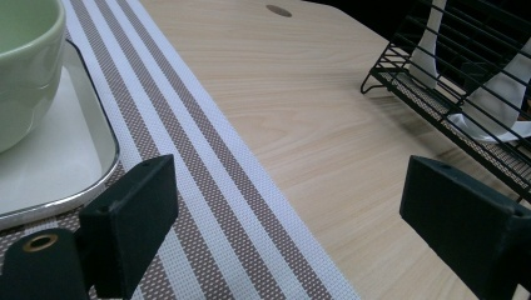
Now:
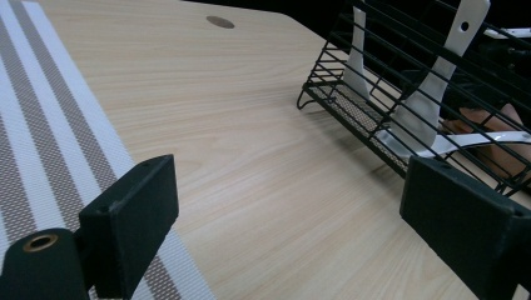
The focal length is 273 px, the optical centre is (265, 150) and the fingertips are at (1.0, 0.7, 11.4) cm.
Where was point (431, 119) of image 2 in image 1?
[514, 100]
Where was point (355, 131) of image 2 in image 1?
[424, 114]
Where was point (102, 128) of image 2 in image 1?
[200, 94]
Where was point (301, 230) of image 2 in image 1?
[382, 198]
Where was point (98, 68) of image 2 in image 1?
[185, 44]
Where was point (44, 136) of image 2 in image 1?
[158, 100]
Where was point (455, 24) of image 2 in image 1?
out of view
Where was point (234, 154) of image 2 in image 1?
[313, 127]
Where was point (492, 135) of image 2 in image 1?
out of view
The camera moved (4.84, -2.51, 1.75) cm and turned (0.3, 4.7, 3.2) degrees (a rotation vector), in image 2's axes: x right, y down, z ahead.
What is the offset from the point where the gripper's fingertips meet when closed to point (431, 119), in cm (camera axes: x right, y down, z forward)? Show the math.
Same point in image 1: (514, 100)
Lens distortion: small
Without the rotation = (514, 100) rotated by (-0.3, -4.7, -3.2) degrees = (473, 92)
Parallax in x = 473 − 431 = 42 px
Pixels from centre = 473 − 265 = 208 px
Depth = (focal length × move right − pixels from centre × move ahead) / parallax = (273 × 4.84 − 208 × 1.75) / 42 = (1321.32 − 364) / 42 = 957.32 / 42 = 22.8 cm
Right of the camera = (x − centre x) × depth / focal length = (431 − 265) × 22.8 / 273 = 13.9 cm
Down from the camera = (y − centre y) × depth / focal length = (119 − 150) × 22.8 / 273 = -2.6 cm
Offset = (right, down, depth) − fingertips = (13.9, -2.6, 22.8) − (1.0, 0.7, 11.4) = (12.9, -3.3, 11.4) cm
Between the fingers? no
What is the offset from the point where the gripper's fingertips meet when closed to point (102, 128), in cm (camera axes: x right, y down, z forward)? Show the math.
Same point in image 1: (200, 94)
Lens distortion: small
Without the rotation = (200, 94) rotated by (-0.3, -4.7, -3.2) degrees = (173, 99)
Parallax in x = 173 − 102 = 71 px
Pixels from centre = 173 − 265 = -92 px
Depth = (focal length × move right − pixels from centre × move ahead) / parallax = (273 × 4.84 − (-92) × 1.75) / 71 = (1321.32 − (-161)) / 71 = 1482.32 / 71 = 20.9 cm
Right of the camera ≈ -12.7 cm
Down from the camera ≈ -1.7 cm
Offset = (right, down, depth) − fingertips = (-12.7, -1.7, 20.9) − (1.0, 0.7, 11.4) = (-13.7, -2.4, 9.5) cm
Between the fingers? no
